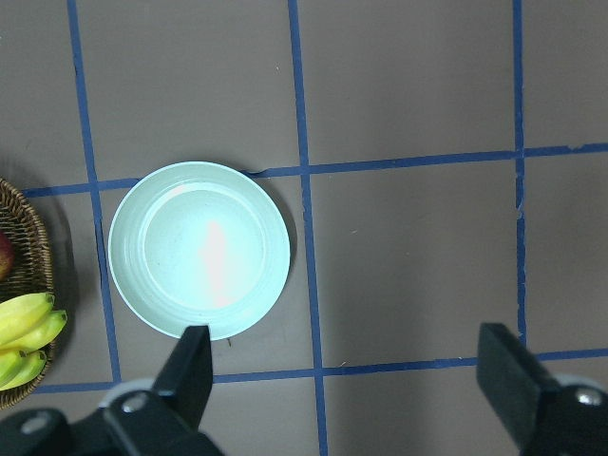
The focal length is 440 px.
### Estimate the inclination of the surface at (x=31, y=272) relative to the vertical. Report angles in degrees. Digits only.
71

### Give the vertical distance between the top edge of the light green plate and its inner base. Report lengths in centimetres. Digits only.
1.8

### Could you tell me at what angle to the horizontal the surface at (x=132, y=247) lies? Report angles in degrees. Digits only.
23

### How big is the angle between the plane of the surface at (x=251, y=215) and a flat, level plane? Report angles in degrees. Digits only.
17

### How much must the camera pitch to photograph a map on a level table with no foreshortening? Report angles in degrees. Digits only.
7

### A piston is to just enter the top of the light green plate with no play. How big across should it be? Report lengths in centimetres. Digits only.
18.5

